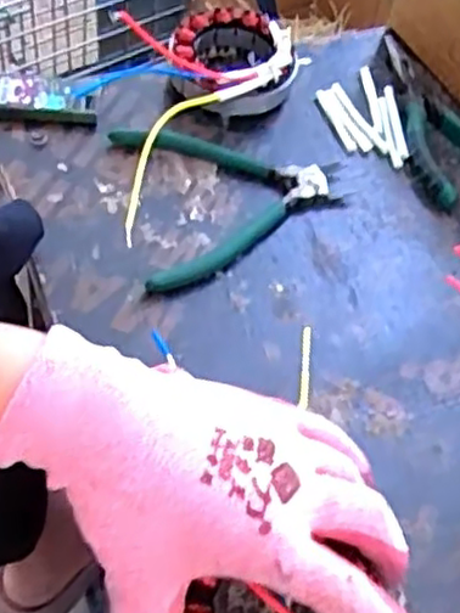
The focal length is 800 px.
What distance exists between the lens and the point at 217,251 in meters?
0.462

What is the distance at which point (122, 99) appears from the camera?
0.530m

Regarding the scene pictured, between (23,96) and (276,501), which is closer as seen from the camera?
(276,501)

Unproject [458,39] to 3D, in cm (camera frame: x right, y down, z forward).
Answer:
(15.7, -18.3, 53.5)

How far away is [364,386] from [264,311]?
0.066m

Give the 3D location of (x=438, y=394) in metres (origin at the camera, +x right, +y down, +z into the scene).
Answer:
(0.110, 0.044, 0.443)

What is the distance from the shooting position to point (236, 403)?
32.9 centimetres

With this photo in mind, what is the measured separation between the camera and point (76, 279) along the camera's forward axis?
0.446m

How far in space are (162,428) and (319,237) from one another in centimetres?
22.0

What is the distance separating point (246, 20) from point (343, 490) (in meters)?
0.348

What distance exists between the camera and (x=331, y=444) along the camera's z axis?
1.151ft

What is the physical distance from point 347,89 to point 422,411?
0.791 ft

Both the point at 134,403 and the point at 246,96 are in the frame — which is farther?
the point at 246,96

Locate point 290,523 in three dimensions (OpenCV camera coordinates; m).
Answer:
(0.021, 0.077, 0.308)

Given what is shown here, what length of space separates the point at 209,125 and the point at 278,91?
0.166 ft

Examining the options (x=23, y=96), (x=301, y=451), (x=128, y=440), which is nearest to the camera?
(x=128, y=440)

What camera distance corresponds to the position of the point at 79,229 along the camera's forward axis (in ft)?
1.521

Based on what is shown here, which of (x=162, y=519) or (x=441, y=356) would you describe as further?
(x=441, y=356)

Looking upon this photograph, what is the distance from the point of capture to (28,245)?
44.3cm

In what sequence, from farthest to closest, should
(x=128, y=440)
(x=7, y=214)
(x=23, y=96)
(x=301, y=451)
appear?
1. (x=23, y=96)
2. (x=7, y=214)
3. (x=301, y=451)
4. (x=128, y=440)

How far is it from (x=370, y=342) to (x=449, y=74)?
226mm

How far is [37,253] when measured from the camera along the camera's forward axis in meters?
0.447

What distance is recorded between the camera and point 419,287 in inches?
18.88
